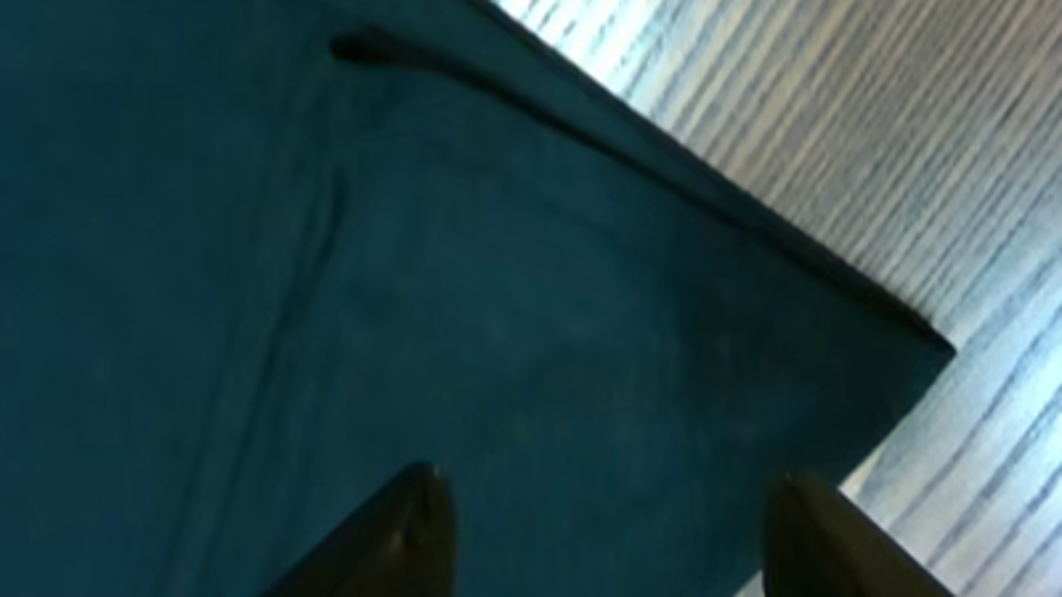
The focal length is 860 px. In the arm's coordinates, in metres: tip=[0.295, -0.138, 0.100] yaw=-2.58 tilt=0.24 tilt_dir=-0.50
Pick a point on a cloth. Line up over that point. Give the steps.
Cloth: pixel (232, 240)
Going straight down, the gripper lands at: (662, 243)
Gap right in the image ≈ -0.108 m
Gap up in the image ≈ -0.005 m
Image right, in the arm's axes = (cos(yaw), sin(yaw)) = (cos(-2.58), sin(-2.58)) = (-0.846, -0.533)
Image up, in the arm's axes = (-sin(yaw), cos(yaw)) = (0.533, -0.846)
Move = gap right × image right + gap up × image up = -0.108 × (-0.846, -0.533) + (-0.005) × (0.533, -0.846) = (0.089, 0.062) m
New position = tip + move = (0.295, -0.138) + (0.089, 0.062) = (0.384, -0.076) m
Length of the move = √(0.089² + 0.062²) = 0.108 m
Lined up to begin with (within 0.02 m)? 0.108 ≥ 0.02, so no
